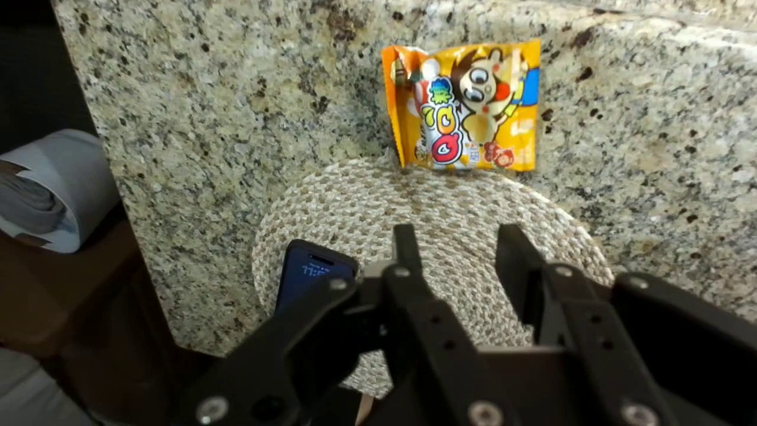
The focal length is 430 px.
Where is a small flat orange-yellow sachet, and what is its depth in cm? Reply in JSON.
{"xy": [466, 109], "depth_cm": 30.6}
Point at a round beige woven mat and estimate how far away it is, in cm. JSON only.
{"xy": [349, 201], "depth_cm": 40.2}
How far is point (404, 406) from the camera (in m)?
0.081
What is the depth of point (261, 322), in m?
0.103
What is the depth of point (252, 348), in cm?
9.6
